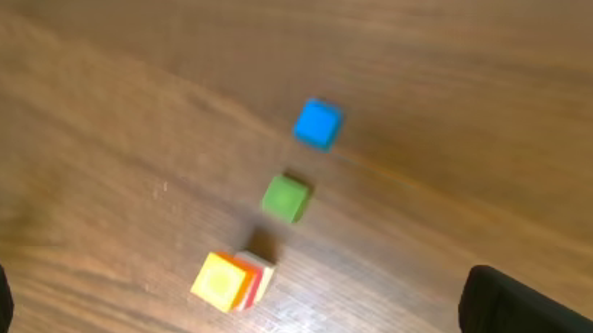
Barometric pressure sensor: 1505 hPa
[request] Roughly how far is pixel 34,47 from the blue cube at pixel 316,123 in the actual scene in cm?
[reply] 30.3
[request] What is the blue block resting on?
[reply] The blue block is resting on a brown wooden surface.
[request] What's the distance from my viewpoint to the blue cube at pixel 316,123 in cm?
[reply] 35.8
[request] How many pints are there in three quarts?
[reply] There are six pints in three quarts.
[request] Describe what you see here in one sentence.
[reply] A few small coloured blocks, including blue, green and yellow-orange ones, sit on a brown wooden surface, with dark gripper tips at the lower edges of the view.
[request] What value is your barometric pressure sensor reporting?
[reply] 1505 hPa
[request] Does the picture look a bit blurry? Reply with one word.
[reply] Yes
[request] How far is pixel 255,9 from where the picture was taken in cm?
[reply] 41.3
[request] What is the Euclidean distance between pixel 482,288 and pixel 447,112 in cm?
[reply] 29.2
